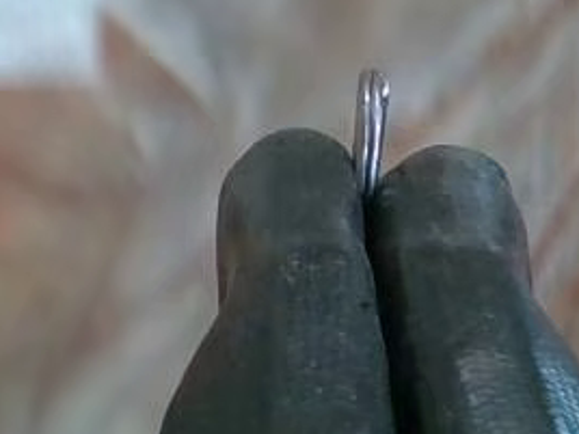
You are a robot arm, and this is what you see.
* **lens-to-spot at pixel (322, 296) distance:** 0.066 m
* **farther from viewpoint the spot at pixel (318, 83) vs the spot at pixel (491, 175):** the spot at pixel (318, 83)
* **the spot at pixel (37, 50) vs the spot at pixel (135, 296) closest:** the spot at pixel (37, 50)
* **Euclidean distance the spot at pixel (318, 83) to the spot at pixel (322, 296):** 0.181 m
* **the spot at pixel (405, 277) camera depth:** 0.073 m
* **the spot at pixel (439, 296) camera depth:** 0.069 m
